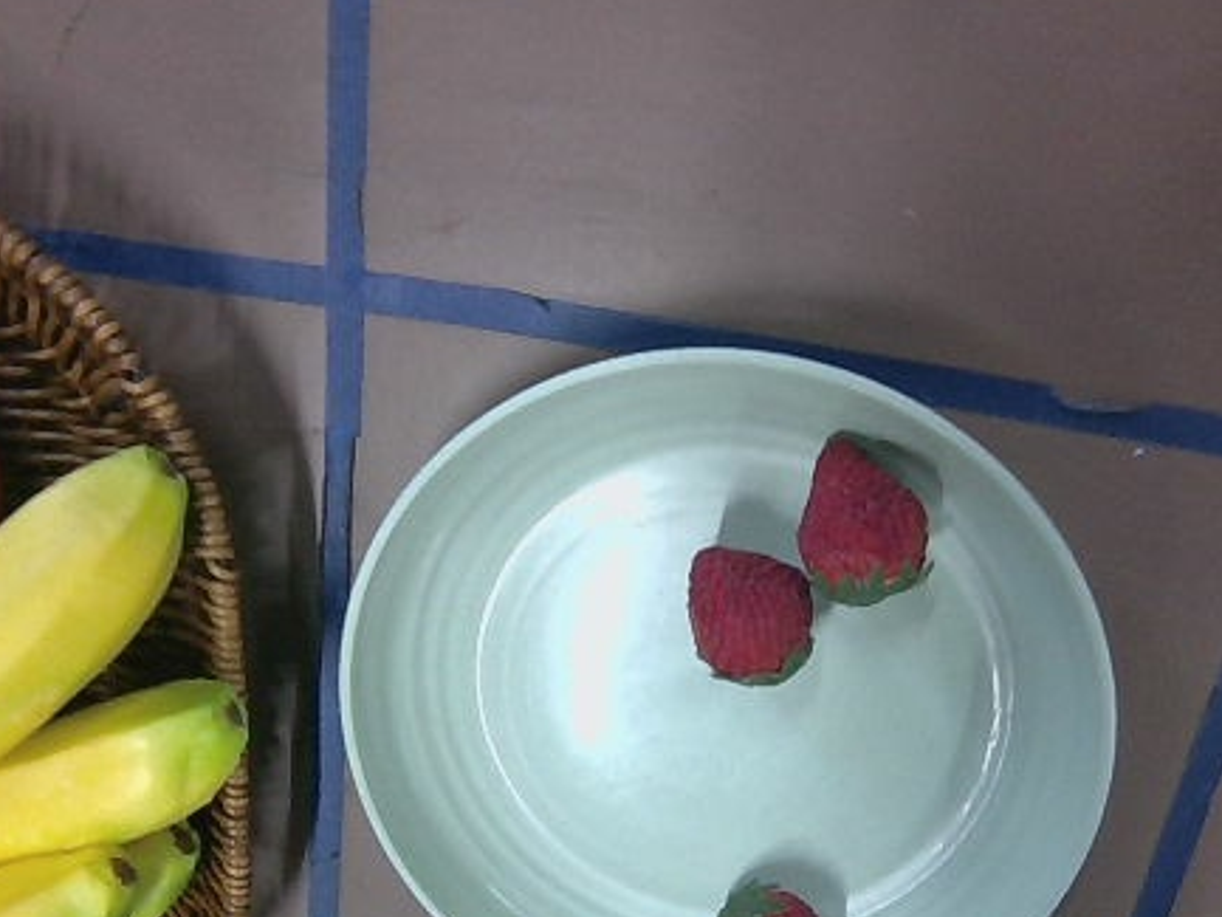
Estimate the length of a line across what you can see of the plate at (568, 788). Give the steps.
Physical span ≈ 19.4 cm
Edges: (342, 702), (1113, 702)
Apparent span = 1113 - 342 = 771 px
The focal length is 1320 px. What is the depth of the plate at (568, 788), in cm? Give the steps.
Distance = focal length · physical span / apparent span = 1320 · 19.4 / 771 = 33.2 cm
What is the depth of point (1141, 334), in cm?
30.2
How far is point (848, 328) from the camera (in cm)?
31.2
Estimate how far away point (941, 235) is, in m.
0.300
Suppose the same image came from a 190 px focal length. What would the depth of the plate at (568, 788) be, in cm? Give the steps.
Distance = focal length · physical span / apparent span = 190 · 19.4 / 771 = 4.8 cm
